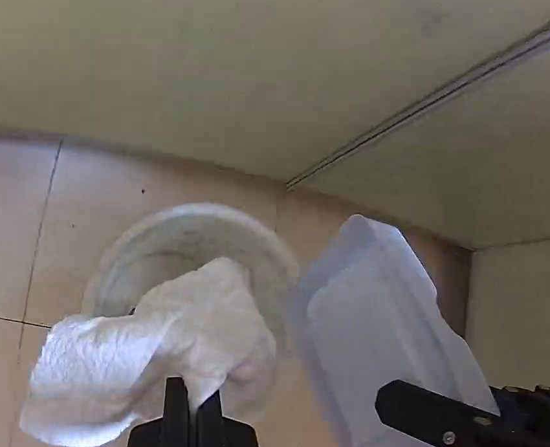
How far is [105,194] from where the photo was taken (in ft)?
1.48

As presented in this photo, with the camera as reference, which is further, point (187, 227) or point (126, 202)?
point (126, 202)

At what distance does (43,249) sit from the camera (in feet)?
1.33

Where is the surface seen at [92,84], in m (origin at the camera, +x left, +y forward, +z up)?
(0.141, 0.290, 0.120)

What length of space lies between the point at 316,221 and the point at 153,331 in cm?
45.8

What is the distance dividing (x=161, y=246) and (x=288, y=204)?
0.26m

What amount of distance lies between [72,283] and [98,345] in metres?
0.35

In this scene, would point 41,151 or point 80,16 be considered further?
point 41,151

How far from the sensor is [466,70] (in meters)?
0.23

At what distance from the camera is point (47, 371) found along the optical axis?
10.8cm

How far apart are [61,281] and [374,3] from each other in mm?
414

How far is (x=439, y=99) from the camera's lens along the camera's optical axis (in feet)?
0.88

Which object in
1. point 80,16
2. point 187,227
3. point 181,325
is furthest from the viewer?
point 187,227

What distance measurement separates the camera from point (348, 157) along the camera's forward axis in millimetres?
391

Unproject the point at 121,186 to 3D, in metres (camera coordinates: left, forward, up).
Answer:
(0.184, 0.462, 0.049)

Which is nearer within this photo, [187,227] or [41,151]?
[187,227]

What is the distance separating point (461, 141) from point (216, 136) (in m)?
0.23

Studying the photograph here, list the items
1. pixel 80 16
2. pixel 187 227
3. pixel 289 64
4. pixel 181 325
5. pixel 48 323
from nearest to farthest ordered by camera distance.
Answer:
pixel 181 325, pixel 80 16, pixel 289 64, pixel 187 227, pixel 48 323

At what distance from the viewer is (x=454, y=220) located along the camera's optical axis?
1.663 ft

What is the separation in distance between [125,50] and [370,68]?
0.17 m

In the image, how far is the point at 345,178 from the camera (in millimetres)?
441

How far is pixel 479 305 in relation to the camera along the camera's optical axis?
54.1 cm

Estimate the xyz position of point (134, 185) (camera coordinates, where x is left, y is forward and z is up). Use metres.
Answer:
(0.169, 0.469, 0.050)
